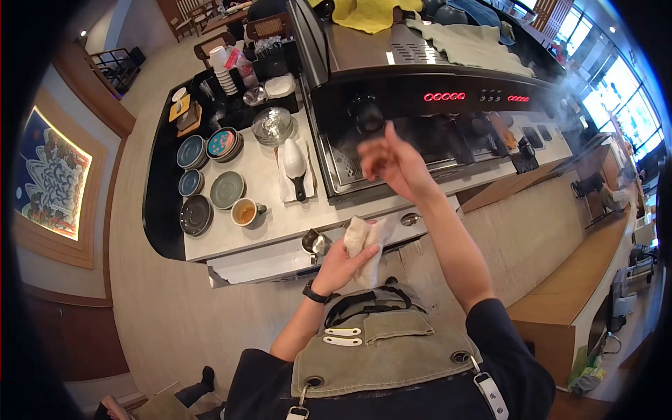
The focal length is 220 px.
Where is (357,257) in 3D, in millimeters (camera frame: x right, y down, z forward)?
(23, 84, 383)

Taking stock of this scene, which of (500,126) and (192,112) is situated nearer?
(500,126)

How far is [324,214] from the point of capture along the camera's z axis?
0.661m

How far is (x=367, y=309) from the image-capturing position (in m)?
0.464

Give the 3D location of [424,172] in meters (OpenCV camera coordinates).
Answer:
(0.127, -0.062, 0.324)

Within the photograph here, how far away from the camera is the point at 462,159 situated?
1.807 feet

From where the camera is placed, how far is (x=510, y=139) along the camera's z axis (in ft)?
1.863

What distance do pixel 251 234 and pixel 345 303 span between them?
0.364 metres

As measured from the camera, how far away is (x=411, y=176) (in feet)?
1.063

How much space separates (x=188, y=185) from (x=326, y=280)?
26.26 inches

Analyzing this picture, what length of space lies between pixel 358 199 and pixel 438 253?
364 millimetres

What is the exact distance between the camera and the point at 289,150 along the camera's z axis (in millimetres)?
667

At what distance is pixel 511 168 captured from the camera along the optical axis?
0.710m

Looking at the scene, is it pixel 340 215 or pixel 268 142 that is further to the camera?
pixel 268 142

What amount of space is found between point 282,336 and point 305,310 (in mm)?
81

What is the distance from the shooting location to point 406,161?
31.3 cm

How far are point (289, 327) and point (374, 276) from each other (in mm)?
207

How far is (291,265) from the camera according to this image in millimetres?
699

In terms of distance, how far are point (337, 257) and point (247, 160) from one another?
1.816 feet

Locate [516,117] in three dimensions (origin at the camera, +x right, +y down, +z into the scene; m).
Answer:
(0.913, -0.498, 0.784)
